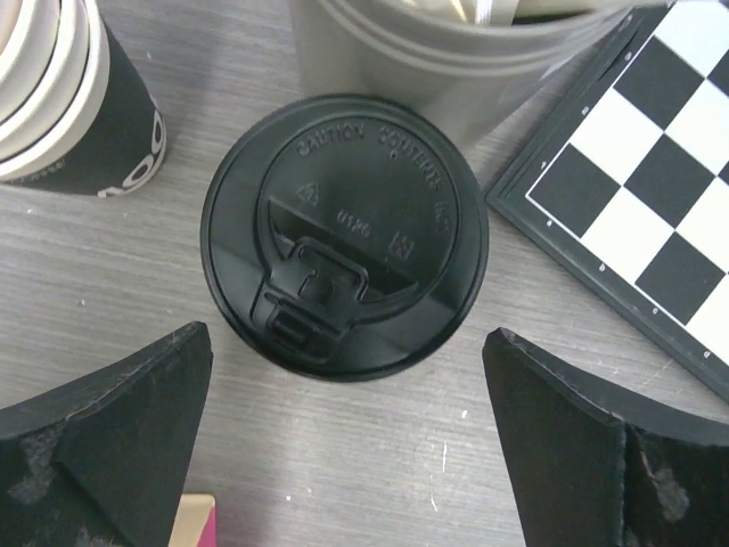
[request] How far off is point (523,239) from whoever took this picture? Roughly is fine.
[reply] 11 inches.
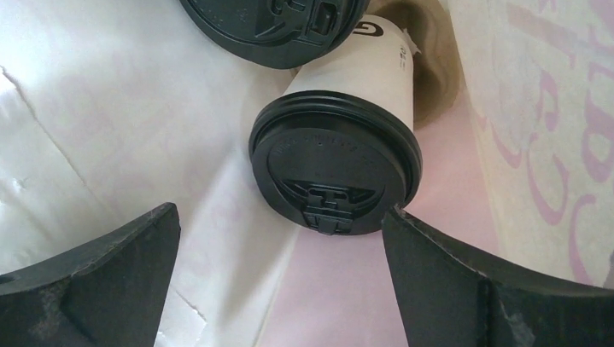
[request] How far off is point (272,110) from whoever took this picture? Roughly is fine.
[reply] 7 inches.
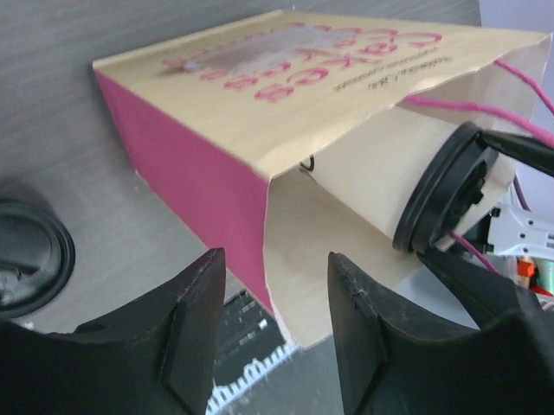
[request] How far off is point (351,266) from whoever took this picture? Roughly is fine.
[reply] 5 inches.
